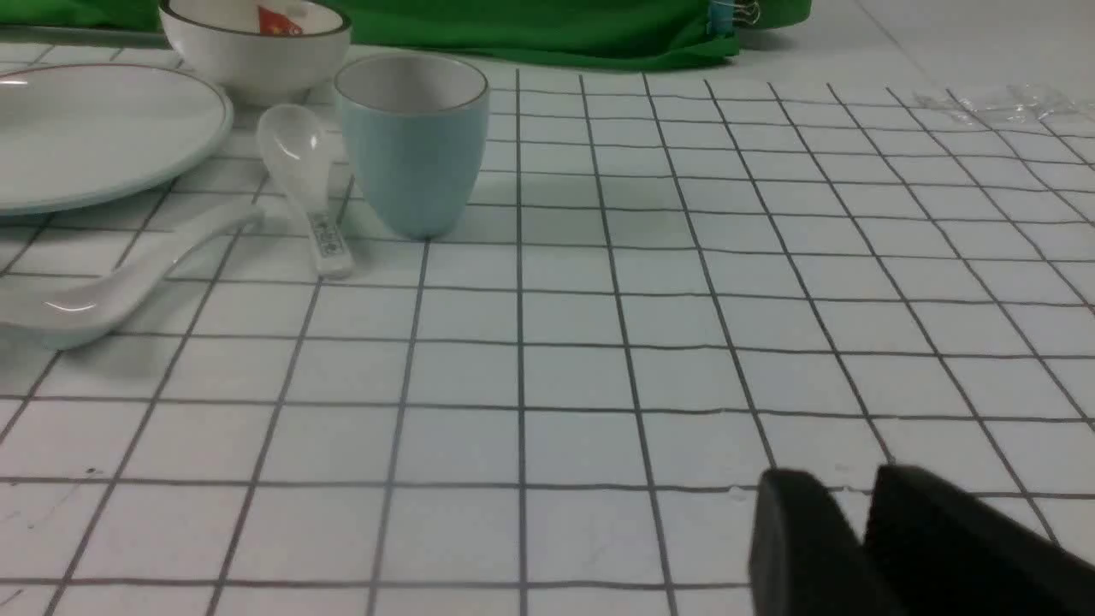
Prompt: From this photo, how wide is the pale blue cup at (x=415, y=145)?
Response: Approx. 0.069 m.

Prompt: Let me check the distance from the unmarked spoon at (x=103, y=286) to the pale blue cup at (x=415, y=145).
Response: Approx. 0.158 m.

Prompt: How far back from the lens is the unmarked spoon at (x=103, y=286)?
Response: Approx. 0.362 m.

